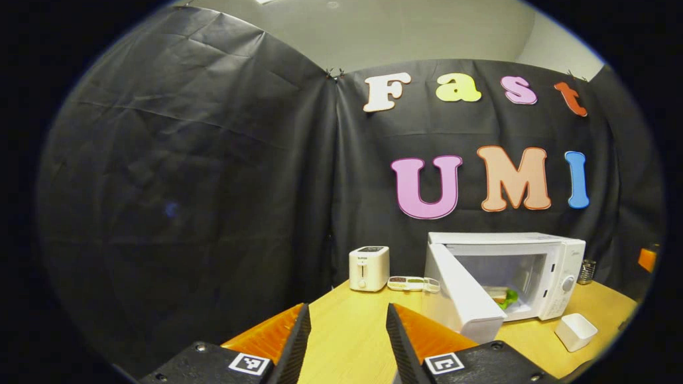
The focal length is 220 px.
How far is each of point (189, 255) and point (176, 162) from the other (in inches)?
10.80

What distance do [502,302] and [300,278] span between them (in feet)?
2.405

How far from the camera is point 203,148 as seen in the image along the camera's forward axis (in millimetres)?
499

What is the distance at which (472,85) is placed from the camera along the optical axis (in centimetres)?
82.6

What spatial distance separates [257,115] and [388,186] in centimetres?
66.0

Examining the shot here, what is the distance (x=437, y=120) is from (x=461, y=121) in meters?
0.118

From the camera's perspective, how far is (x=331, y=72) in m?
1.316

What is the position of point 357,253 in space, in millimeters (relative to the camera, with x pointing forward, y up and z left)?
(740, -255, -57)

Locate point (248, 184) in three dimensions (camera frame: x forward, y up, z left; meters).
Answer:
(0.638, 0.032, 0.297)

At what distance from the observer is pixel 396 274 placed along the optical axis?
89.1cm

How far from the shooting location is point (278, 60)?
2.557ft

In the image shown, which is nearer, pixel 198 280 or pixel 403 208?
pixel 198 280

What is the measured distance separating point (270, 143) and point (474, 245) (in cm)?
73.2

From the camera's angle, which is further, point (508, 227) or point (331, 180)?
point (331, 180)

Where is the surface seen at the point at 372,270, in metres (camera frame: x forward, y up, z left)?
(0.703, -0.316, -0.110)

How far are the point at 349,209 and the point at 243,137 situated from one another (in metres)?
0.623

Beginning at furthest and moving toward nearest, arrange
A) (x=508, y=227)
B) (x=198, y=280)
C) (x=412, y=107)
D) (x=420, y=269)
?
1. (x=412, y=107)
2. (x=420, y=269)
3. (x=508, y=227)
4. (x=198, y=280)

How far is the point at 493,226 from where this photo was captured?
27.60 inches

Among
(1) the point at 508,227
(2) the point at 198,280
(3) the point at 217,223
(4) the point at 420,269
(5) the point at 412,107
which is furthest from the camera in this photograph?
(5) the point at 412,107

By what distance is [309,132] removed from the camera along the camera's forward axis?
95.7cm

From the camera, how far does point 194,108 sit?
46.3 cm

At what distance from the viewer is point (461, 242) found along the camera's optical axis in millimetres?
406

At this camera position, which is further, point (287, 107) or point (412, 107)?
point (412, 107)
